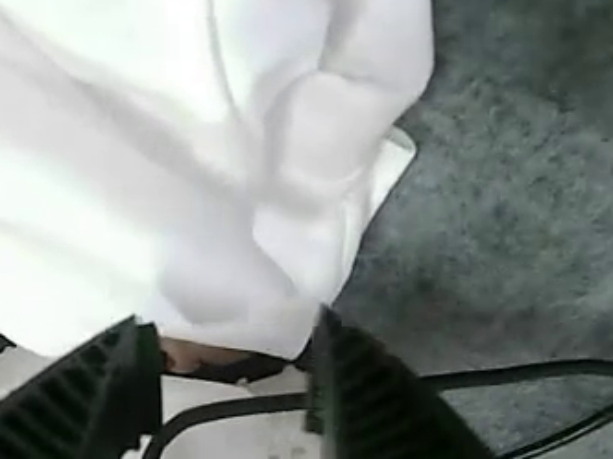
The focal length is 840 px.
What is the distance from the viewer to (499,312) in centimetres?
20.5

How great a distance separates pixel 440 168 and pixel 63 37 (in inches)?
2.99

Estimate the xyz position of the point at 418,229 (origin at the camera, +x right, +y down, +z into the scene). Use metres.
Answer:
(0.023, 0.000, 0.182)

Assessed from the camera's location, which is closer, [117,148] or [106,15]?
[106,15]

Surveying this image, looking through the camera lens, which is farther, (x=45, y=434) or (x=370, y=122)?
(x=370, y=122)

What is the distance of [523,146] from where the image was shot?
0.163m

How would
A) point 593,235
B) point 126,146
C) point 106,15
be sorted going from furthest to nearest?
point 593,235, point 126,146, point 106,15

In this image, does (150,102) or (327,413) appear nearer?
(327,413)

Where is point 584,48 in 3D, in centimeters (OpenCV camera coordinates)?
(4.6, -3.0, 14.6)

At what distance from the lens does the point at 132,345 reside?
4.75 inches

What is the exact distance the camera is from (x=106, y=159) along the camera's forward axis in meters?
0.157

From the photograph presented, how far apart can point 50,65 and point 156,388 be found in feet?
0.199

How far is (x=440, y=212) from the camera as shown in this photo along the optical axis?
0.177m

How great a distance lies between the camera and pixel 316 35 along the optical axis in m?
0.135

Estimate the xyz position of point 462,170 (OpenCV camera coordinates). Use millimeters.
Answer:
(30, -12, 168)

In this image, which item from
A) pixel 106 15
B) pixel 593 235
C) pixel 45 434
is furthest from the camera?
pixel 593 235

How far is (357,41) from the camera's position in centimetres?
13.7

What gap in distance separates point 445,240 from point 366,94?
0.169 ft

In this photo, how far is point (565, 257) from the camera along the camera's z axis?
18.9 centimetres

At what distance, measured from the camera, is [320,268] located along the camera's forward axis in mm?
176

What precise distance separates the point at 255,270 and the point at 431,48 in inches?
2.34

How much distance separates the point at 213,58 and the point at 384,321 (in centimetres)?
9.6

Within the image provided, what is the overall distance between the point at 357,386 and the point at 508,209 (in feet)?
0.257
